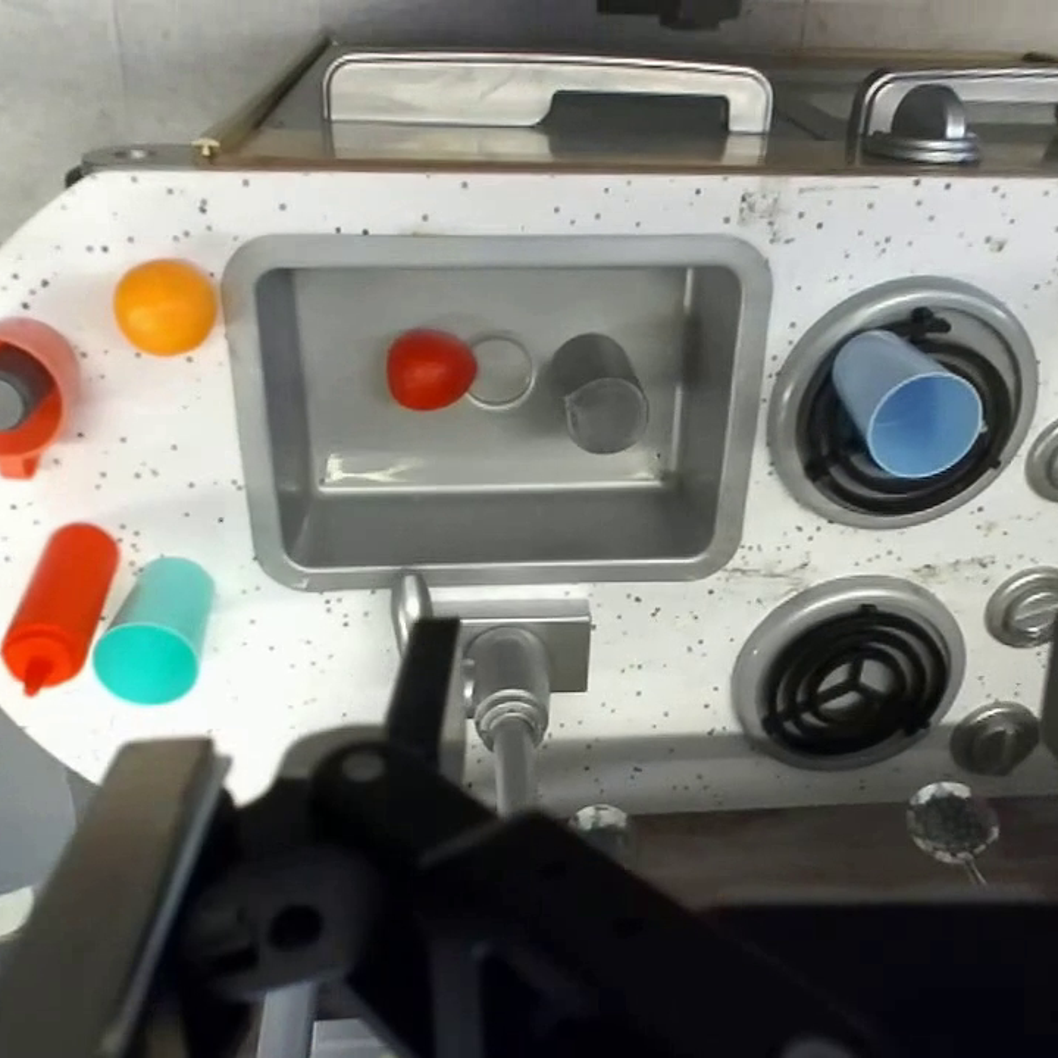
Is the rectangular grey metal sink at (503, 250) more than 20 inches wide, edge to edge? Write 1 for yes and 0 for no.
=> 0
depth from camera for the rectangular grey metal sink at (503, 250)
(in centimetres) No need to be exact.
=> 48 centimetres
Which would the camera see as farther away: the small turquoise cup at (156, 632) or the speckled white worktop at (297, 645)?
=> The speckled white worktop
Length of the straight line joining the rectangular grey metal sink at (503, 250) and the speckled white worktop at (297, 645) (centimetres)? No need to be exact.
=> 24 centimetres
